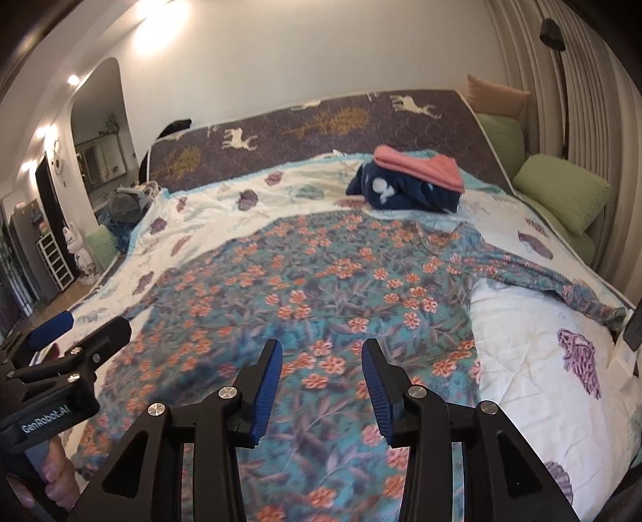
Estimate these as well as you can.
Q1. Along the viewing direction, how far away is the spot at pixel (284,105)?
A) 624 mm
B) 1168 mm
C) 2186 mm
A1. B) 1168 mm

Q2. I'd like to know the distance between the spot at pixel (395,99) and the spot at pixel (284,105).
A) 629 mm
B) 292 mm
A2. A) 629 mm

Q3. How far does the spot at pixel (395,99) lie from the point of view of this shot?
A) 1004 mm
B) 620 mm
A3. A) 1004 mm

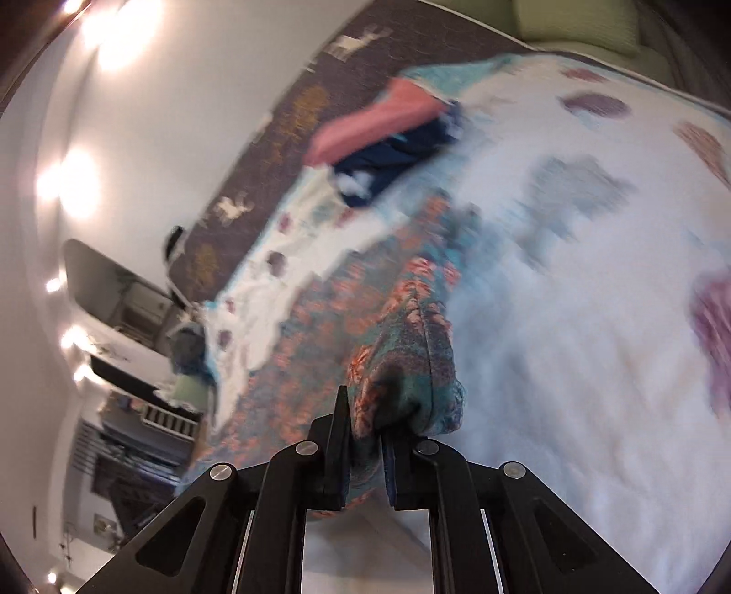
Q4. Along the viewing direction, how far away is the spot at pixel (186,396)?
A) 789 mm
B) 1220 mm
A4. B) 1220 mm

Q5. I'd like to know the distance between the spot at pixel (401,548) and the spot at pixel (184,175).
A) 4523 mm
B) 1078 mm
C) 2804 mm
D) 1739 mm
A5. D) 1739 mm

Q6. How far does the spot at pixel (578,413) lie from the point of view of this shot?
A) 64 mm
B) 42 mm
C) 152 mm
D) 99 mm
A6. D) 99 mm

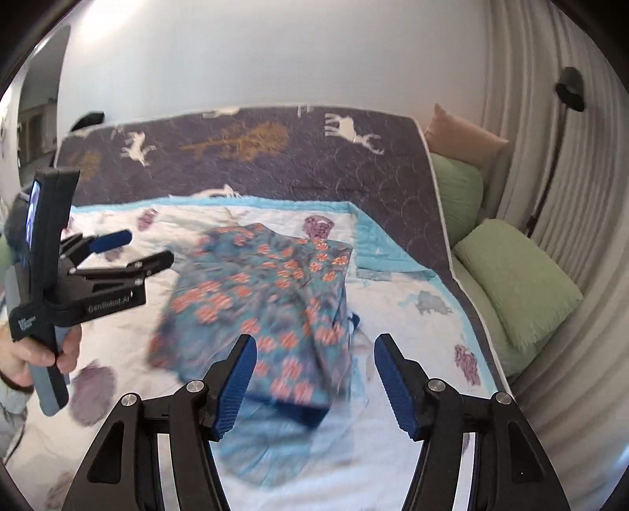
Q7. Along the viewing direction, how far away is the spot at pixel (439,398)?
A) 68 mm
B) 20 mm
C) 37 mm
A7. A) 68 mm

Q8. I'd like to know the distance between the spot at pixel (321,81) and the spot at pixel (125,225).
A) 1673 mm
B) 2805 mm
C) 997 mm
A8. C) 997 mm

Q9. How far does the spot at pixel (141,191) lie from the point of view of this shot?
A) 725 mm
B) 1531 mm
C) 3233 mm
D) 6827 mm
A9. A) 725 mm

